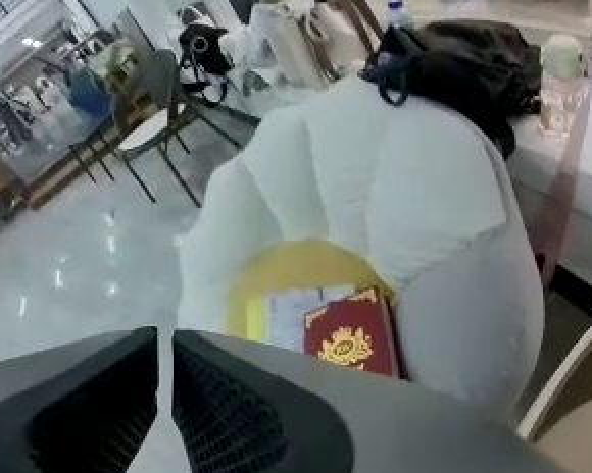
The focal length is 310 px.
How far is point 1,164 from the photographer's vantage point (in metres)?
2.113

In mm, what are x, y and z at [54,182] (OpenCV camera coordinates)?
(-2322, -472, 2340)

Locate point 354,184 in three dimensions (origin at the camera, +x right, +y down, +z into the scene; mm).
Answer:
(120, -103, 658)

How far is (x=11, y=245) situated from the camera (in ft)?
6.452

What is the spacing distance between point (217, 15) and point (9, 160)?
2.865m

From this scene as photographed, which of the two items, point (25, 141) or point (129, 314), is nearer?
point (129, 314)

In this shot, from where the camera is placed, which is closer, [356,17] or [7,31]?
[356,17]

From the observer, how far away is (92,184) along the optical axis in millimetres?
2099

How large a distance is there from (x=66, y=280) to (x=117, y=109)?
1.073 meters

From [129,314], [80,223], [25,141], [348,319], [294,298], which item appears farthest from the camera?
[25,141]

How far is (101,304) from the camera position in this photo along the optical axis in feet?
4.199

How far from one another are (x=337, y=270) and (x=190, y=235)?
1.485 feet

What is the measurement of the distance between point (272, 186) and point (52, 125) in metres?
3.296

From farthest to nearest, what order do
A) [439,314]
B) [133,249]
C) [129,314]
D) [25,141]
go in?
1. [25,141]
2. [133,249]
3. [129,314]
4. [439,314]

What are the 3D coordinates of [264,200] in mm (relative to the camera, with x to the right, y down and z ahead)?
(-85, -98, 870)

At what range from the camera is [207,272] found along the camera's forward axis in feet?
2.889

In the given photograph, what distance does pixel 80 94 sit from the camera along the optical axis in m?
1.776

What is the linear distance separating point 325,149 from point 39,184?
3148mm

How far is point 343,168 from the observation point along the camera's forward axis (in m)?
0.666

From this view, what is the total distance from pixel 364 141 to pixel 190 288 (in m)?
0.626

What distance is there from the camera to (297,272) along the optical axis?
2.654ft

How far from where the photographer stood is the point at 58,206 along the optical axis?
6.810 feet

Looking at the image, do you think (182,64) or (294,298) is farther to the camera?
(182,64)
